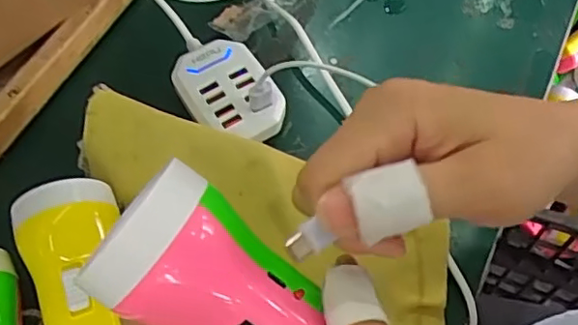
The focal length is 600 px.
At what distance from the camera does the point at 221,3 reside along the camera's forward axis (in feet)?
1.388

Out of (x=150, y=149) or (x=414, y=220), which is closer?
(x=414, y=220)

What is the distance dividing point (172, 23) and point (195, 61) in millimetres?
40

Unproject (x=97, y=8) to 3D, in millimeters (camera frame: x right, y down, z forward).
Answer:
(-129, -103, 404)

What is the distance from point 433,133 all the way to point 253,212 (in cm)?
15.1

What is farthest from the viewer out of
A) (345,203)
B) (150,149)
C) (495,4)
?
(495,4)

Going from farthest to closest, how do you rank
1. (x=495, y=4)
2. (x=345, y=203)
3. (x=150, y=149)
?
(x=495, y=4) > (x=150, y=149) > (x=345, y=203)

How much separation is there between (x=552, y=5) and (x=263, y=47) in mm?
207

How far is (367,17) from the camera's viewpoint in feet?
1.407

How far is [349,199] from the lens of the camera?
0.627ft

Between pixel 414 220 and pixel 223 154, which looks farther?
pixel 223 154

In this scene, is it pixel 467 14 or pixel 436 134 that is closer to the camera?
pixel 436 134

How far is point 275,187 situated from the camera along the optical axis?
330 millimetres

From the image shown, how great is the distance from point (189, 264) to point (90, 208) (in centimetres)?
13.4

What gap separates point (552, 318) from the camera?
1.434 ft

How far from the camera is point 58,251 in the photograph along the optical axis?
0.298 meters

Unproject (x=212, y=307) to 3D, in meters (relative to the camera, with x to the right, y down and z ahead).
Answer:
(-0.025, 0.047, 0.196)

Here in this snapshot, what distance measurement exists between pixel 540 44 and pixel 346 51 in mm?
132

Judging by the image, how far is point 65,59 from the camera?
0.397 m

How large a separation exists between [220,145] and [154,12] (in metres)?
0.122

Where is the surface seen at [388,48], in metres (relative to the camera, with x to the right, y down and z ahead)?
(0.069, -0.079, 0.421)

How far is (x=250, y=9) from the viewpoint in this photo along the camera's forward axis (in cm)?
42.4

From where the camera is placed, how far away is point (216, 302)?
195mm
